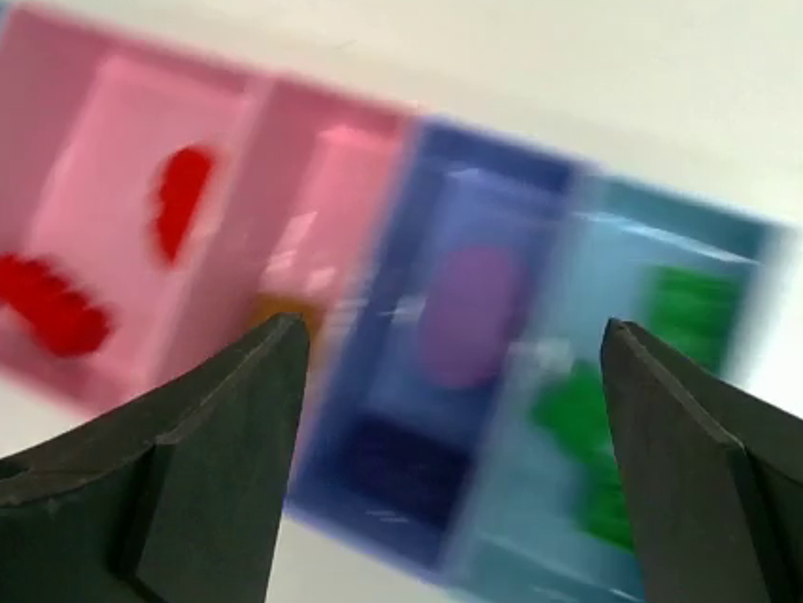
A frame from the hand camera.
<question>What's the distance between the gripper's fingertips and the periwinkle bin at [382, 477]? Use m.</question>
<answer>0.217</answer>
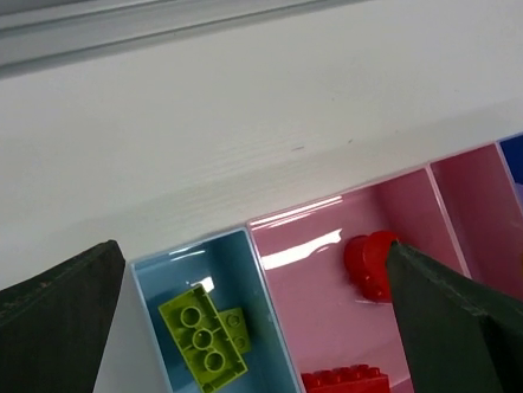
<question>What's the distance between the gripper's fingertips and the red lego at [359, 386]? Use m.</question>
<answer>0.230</answer>
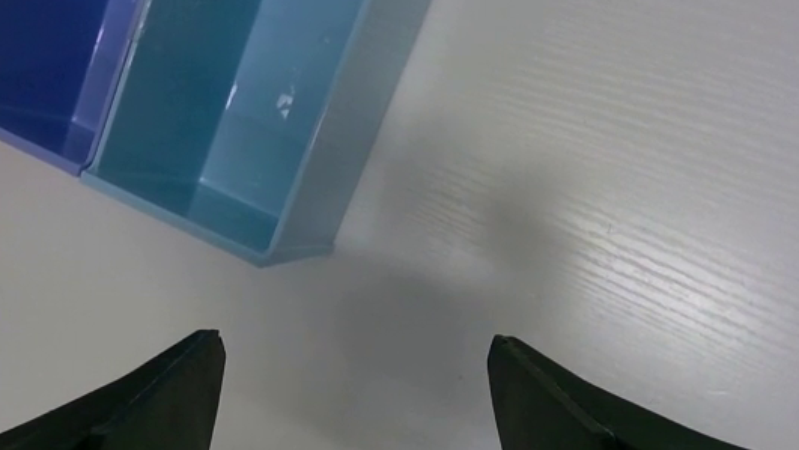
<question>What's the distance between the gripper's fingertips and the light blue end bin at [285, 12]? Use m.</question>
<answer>0.169</answer>
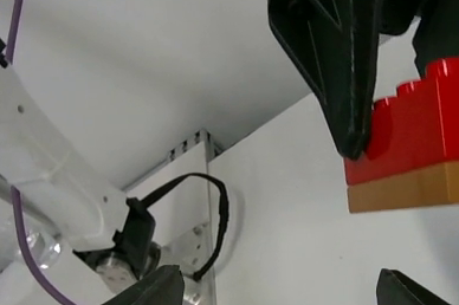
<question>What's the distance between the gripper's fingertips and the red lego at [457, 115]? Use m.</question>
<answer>0.076</answer>
